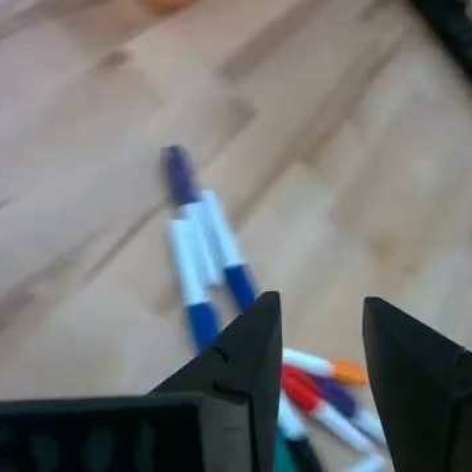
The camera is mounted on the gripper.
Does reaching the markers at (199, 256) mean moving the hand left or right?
Left.

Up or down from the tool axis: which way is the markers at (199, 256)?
Down.

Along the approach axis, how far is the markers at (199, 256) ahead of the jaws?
5.4 inches.

